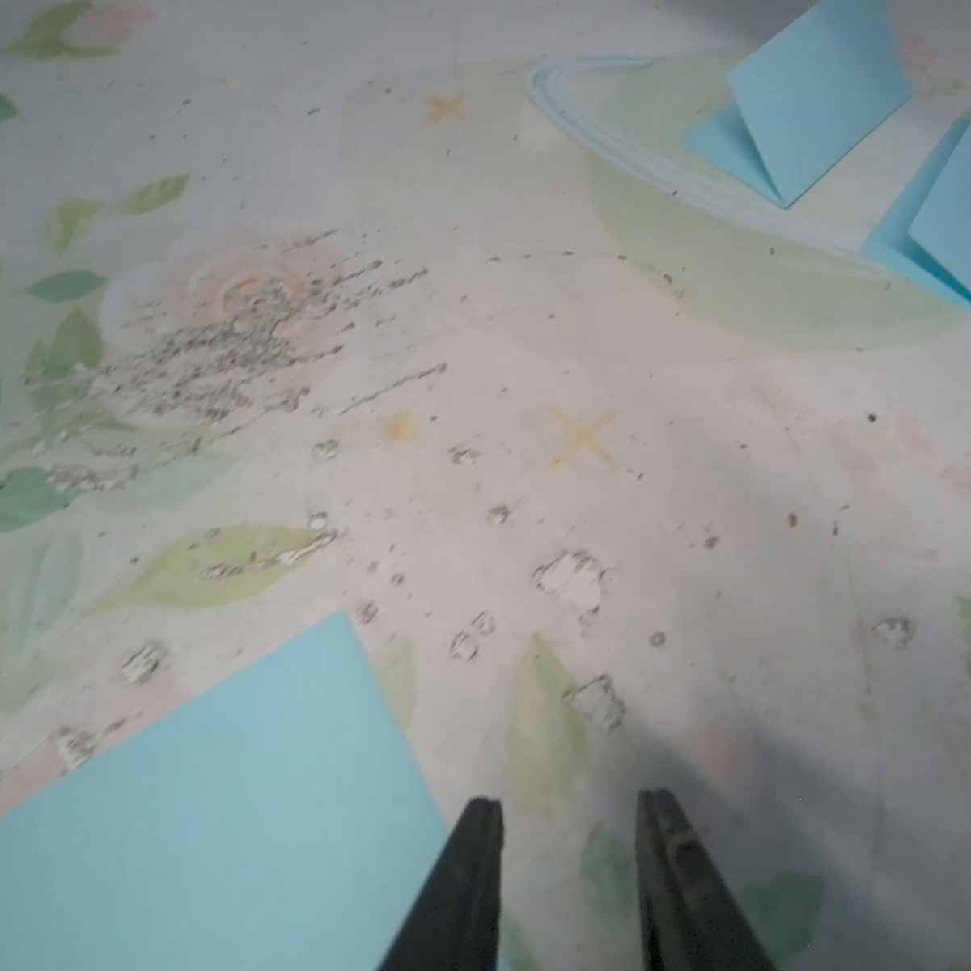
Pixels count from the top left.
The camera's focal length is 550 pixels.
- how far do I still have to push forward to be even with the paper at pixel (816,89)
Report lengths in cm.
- Around 23.9 cm
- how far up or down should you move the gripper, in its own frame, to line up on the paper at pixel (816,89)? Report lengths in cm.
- 13.4 cm up
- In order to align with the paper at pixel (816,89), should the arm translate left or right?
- Right
